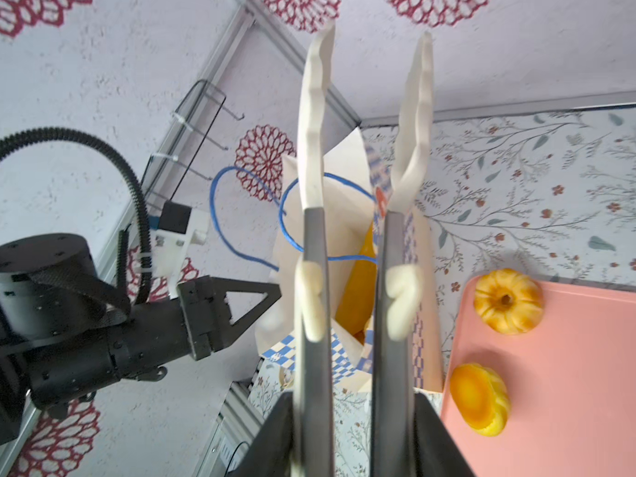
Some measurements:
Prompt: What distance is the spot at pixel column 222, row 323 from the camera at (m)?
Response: 0.309 metres.

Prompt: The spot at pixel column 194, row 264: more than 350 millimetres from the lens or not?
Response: Yes.

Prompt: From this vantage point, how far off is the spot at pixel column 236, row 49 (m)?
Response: 0.681 metres.

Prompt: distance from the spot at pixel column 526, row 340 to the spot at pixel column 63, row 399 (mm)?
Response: 504 millimetres.

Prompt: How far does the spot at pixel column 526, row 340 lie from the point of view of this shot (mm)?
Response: 399 millimetres.

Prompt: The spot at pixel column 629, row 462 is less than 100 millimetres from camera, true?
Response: No.

